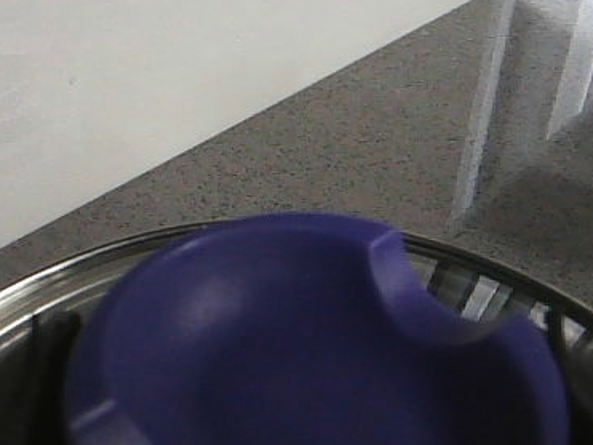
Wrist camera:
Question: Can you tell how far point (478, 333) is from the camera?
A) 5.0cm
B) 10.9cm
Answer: B) 10.9cm

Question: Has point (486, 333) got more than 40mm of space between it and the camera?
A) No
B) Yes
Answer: B) Yes

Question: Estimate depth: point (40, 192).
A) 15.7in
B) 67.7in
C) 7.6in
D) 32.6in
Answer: A) 15.7in

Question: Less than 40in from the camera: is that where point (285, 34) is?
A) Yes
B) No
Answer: A) Yes

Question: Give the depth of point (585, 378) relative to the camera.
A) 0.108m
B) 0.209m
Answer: A) 0.108m

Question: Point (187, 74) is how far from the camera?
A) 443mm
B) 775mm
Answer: A) 443mm

